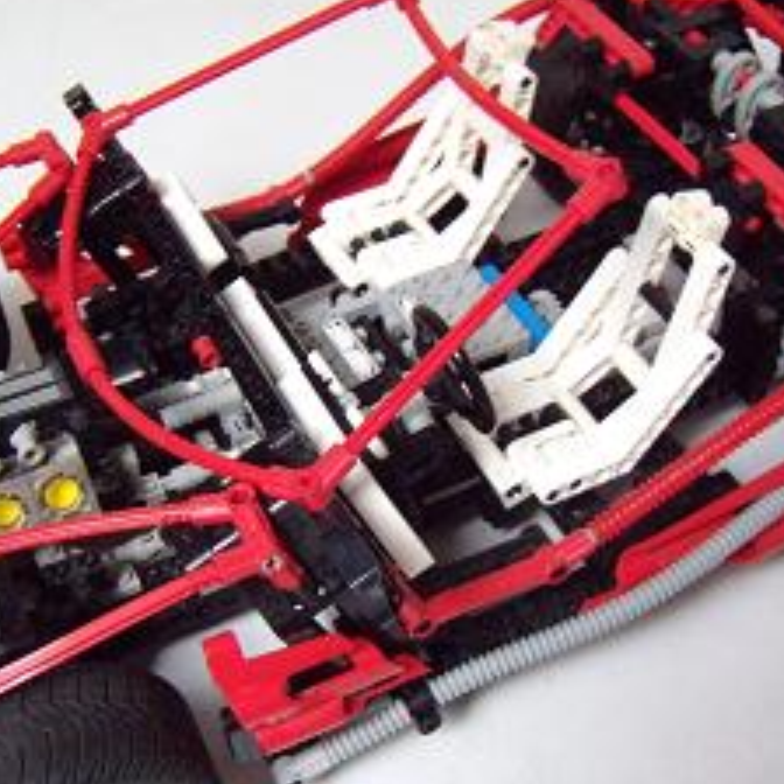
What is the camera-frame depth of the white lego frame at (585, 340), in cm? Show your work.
Edges: (730, 219), (484, 477)
Actual size across the view ≈ 10.4 cm
Apparent size = √((730 − 484)² + (477 − 219)²) = 356 px
Focal length ≈ 1290 px
Depth = focal length × actual size ÷ apparent size = 1290 × 10.4 ÷ 356 = 37.7 cm
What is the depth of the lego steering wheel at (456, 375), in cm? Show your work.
Edges: (410, 310), (491, 431)
Actual size across the view ≈ 4.1 cm
Apparent size = √((491 − 410)² + (431 − 310)²) = 146 px
Depth = focal length × actual size ÷ apparent size = 1290 × 4.1 ÷ 146 = 36.2 cm
